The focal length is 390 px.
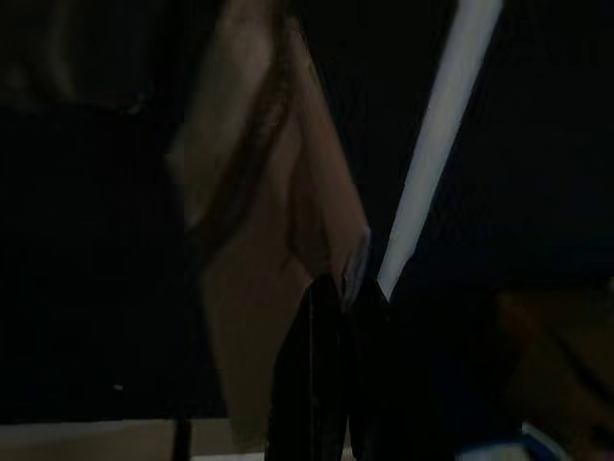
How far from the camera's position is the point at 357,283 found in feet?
0.242
